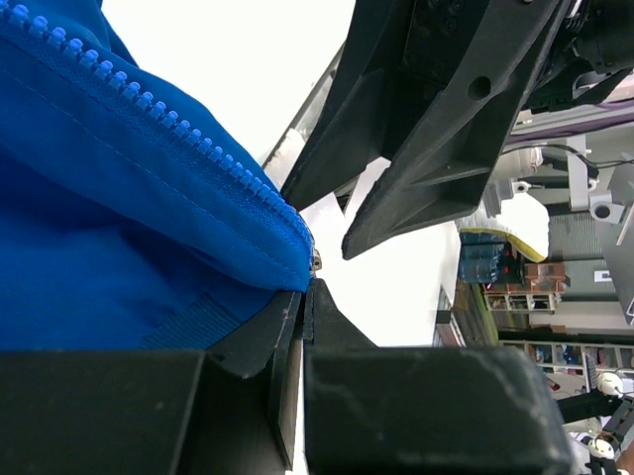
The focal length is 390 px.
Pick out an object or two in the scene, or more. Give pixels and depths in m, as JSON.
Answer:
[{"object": "blue zipper teeth", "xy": [158, 110], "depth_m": 0.105}]

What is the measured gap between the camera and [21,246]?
0.453 ft

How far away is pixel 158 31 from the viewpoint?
10.38 inches

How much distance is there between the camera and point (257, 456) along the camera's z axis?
0.206ft

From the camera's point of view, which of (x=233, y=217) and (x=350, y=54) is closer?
(x=233, y=217)

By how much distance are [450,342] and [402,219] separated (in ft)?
2.327

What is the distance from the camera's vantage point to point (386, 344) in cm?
55.7

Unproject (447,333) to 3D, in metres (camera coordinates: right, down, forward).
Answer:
(0.262, 0.188, 0.793)

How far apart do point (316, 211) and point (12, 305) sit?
0.309m

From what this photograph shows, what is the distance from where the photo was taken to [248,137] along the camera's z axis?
336mm

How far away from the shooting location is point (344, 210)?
0.480 metres

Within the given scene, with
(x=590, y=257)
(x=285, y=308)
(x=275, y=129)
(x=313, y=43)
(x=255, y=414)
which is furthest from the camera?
(x=590, y=257)

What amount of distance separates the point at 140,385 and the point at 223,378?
0.039 ft

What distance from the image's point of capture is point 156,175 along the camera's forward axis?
11.4 centimetres

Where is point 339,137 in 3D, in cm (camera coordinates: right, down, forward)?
(0.9, -5.0, 18.3)

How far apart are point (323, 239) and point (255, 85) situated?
0.172 metres

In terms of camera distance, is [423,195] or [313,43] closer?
[423,195]

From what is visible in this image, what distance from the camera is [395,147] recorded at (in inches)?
8.46
